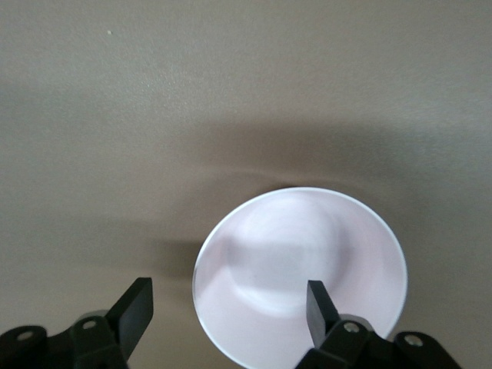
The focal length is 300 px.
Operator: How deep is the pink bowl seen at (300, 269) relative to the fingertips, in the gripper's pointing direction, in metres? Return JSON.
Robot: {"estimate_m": 0.039}
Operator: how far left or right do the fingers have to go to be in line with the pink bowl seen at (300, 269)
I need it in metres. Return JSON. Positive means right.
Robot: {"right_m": 0.046}
